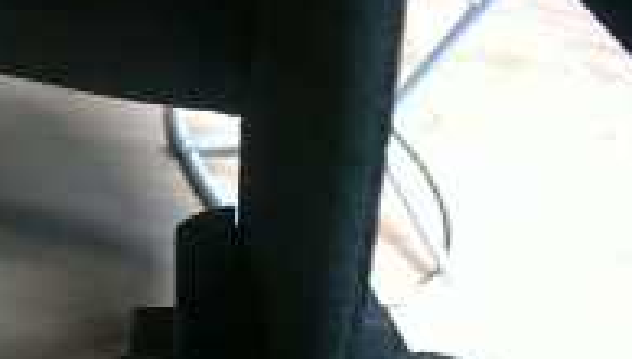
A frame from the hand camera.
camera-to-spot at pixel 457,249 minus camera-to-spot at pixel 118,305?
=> 4.5 inches
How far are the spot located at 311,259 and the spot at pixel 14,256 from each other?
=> 6.1 inches
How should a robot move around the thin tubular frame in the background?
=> Slowly, without bumping it.
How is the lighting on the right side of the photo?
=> It is very bright there, with parts of the floor washed out to white.
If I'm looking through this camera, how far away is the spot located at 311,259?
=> 2.4 inches
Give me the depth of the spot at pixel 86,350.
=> 7.2 inches
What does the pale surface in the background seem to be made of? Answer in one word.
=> Wood
